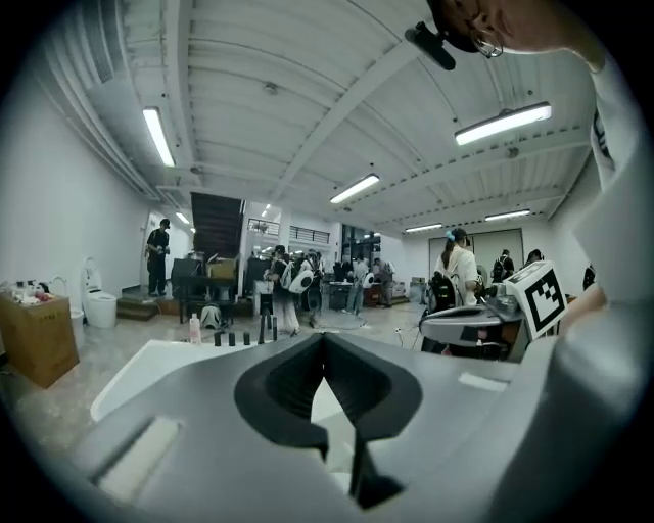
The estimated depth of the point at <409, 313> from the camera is 4.23 m.
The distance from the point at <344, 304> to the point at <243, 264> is 3.06 m.
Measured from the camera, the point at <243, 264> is 3.50 m away.
